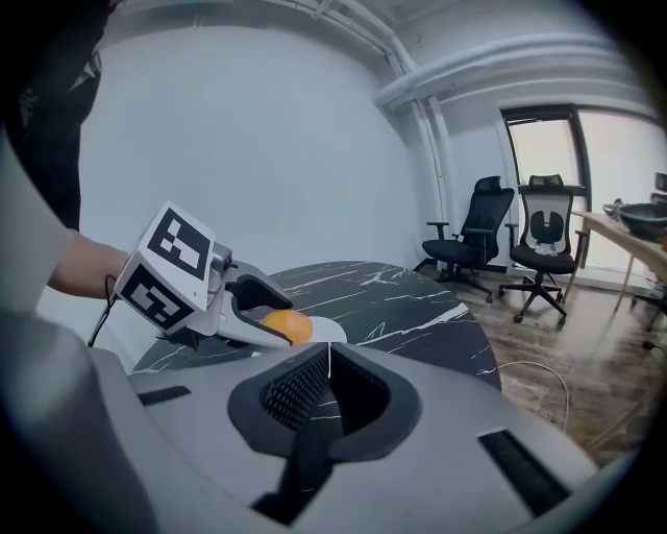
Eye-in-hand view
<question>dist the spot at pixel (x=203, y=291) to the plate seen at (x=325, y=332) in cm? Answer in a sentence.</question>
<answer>The vector from the spot at pixel (x=203, y=291) to the plate seen at (x=325, y=332) has a length of 19.1 cm.</answer>
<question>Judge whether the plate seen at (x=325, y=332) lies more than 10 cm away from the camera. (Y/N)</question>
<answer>Y.</answer>
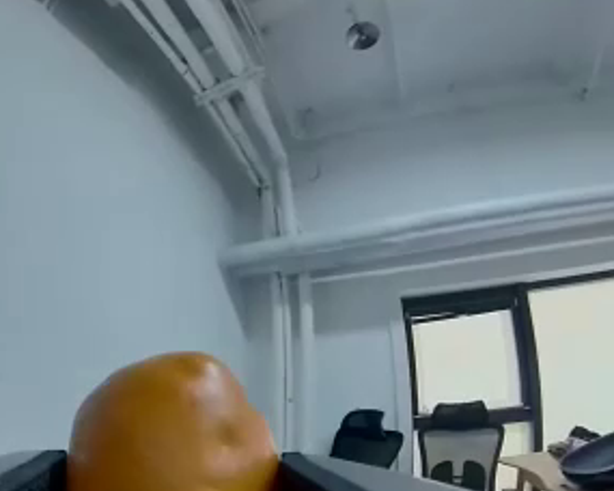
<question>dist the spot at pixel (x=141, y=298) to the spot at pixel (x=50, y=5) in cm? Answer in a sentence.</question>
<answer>The vector from the spot at pixel (x=141, y=298) to the spot at pixel (x=50, y=5) has a length of 142.6 cm.</answer>
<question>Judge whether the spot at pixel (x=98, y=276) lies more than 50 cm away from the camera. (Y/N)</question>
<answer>Y.</answer>
